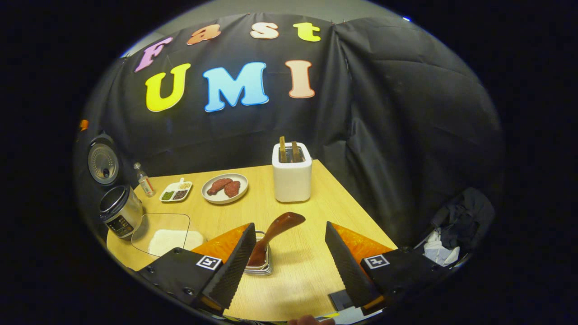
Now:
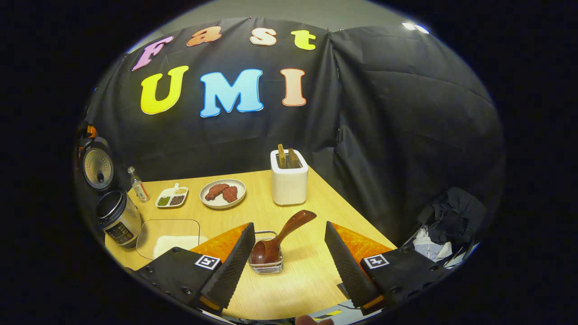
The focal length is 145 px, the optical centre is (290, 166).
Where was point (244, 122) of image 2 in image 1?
[250, 116]
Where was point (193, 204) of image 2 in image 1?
[195, 198]
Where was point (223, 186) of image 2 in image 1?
[226, 180]
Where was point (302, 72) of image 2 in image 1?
[309, 63]
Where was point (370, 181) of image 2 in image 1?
[383, 178]
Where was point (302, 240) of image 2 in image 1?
[301, 241]
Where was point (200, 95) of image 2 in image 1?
[204, 91]
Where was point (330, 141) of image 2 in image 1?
[341, 135]
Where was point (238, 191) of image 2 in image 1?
[240, 186]
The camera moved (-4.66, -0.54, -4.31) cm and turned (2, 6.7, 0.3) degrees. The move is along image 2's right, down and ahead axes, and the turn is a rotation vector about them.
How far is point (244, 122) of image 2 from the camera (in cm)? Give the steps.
Match in image 1: (250, 116)
Lens distortion: too large to triangulate
Depth ≈ 73.0 cm
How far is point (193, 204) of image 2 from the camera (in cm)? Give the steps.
Match in image 1: (195, 198)
Lens distortion: too large to triangulate
Depth ≈ 47.0 cm
